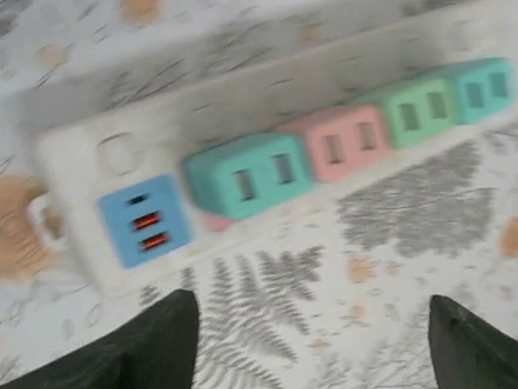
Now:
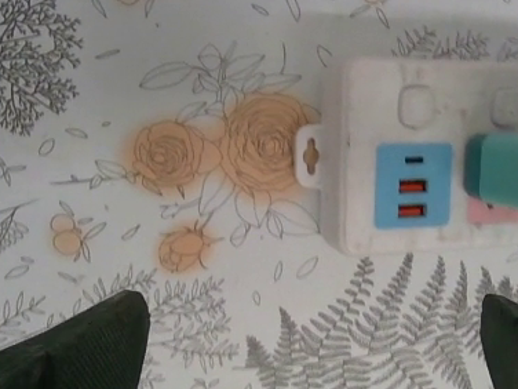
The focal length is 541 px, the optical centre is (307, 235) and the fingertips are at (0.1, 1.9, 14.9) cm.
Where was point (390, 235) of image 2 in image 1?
[143, 269]
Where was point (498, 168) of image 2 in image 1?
[201, 189]
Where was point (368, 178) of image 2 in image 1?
[99, 231]
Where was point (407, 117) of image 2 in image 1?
[115, 167]
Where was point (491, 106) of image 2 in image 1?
[189, 129]
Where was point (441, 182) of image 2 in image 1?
[171, 208]
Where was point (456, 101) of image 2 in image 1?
[155, 136]
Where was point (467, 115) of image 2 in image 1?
[170, 144]
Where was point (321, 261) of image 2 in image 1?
[106, 304]
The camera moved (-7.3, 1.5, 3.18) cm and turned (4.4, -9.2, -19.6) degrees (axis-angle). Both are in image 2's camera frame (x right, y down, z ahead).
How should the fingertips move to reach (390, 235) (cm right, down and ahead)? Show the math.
Match in image 1: (143, 269)
Lens distortion: small
Without the rotation = (143, 269) rotated by (-4.4, 9.2, 19.6) degrees = (223, 267)
Parallax in x = 223 - 390 = -167 px
Pixels from centre = 223 - 307 = -84 px
Depth = (focal length × move right - pixels from centre × move ahead) / parallax = (541 × (-7.3) - (-84) × 3.18) / (-167) = (-3949.3 - (-267.12)) / (-167) = -3682.18 / (-167) = 22.0 cm
Right of the camera = (x - centre x) × depth / focal length = (390 - 307) × 22.0 / 541 = 3.4 cm
Down from the camera = (y - centre y) × depth / focal length = (235 - 235) × 22.0 / 541 = 0.0 cm
Offset = (right, down, depth) - fingertips = (3.4, 0.0, 22.0) - (0.1, 1.9, 14.9) = (3.3, -1.9, 7.1) cm
Would closing now pinch that exact spot? no
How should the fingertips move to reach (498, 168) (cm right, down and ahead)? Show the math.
Match in image 1: (201, 189)
Lens distortion: small
Without the rotation = (201, 189) rotated by (-4.4, 9.2, 19.6) degrees = (302, 213)
Parallax in x = 302 - 498 = -196 px
Pixels from centre = 302 - 307 = -5 px
Depth = (focal length × move right - pixels from centre × move ahead) / parallax = (541 × (-7.3) - (-5) × 3.18) / (-196) = (-3949.3 - (-15.9)) / (-196) = -3933.4 / (-196) = 20.1 cm
Right of the camera = (x - centre x) × depth / focal length = (498 - 307) × 20.1 / 541 = 7.1 cm
Down from the camera = (y - centre y) × depth / focal length = (168 - 235) × 20.1 / 541 = -2.5 cm
Offset = (right, down, depth) - fingertips = (7.1, -2.5, 20.1) - (0.1, 1.9, 14.9) = (7.0, -4.4, 5.2) cm
Would closing now pinch that exact spot? no
